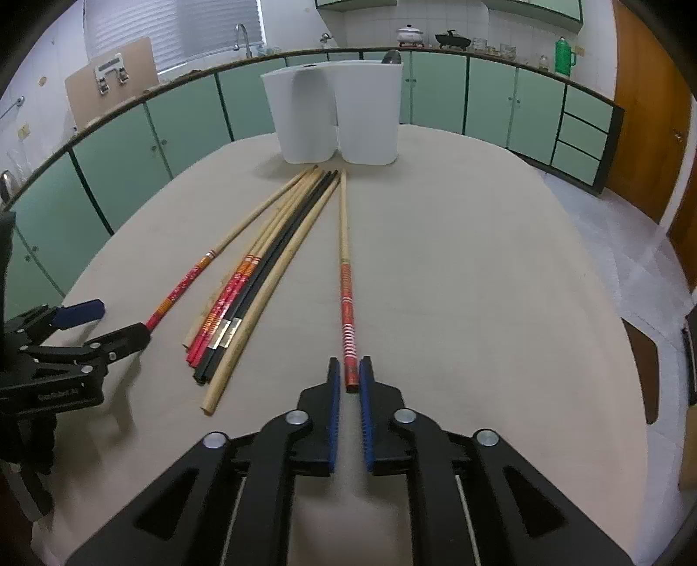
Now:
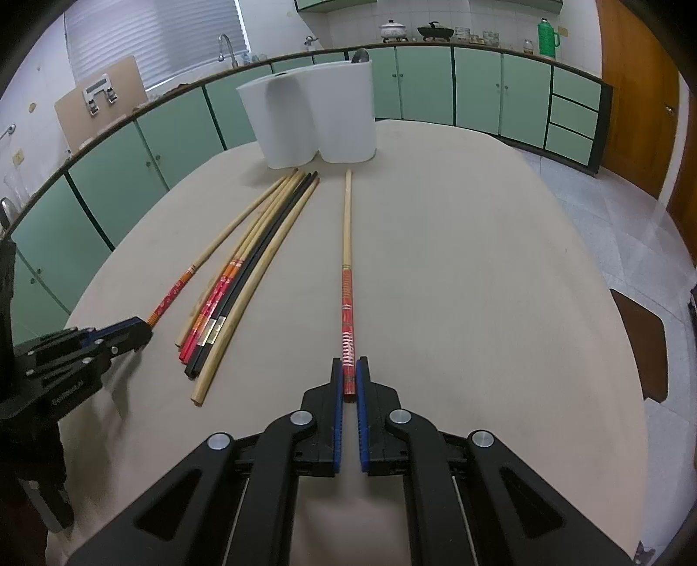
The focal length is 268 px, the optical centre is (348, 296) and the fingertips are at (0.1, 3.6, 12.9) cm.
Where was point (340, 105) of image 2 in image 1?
[366, 104]
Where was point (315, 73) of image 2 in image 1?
[344, 68]
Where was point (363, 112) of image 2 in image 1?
[388, 113]
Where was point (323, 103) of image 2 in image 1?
[349, 100]
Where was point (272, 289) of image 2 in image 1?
[290, 292]
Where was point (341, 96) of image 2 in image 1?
[369, 95]
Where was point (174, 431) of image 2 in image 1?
[177, 438]
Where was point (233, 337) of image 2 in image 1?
[248, 342]
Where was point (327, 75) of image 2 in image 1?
[357, 71]
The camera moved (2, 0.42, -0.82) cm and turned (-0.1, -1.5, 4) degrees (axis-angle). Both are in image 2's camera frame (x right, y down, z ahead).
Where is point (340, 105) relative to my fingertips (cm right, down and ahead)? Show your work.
Match in image 1: (366, 104)
Lens distortion: too large to triangulate
Estimated depth ≈ 22.7 cm
Right of the camera ≈ -0.9 cm
Down from the camera ≈ -19.9 cm
Offset = (right, down, depth) − fingertips = (-0.9, -19.9, 22.7) − (0.1, 3.6, 12.9) = (-1.0, -23.5, 9.8) cm
Is that point where the fingertips would close? no
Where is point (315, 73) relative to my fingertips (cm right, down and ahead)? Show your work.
Match in image 1: (344, 68)
Lens distortion: too large to triangulate
Estimated depth ≈ 19.5 cm
Right of the camera ≈ -3.3 cm
Down from the camera ≈ -22.2 cm
Offset = (right, down, depth) − fingertips = (-3.3, -22.2, 19.5) − (0.1, 3.6, 12.9) = (-3.4, -25.8, 6.6) cm
Is that point where the fingertips would close? no
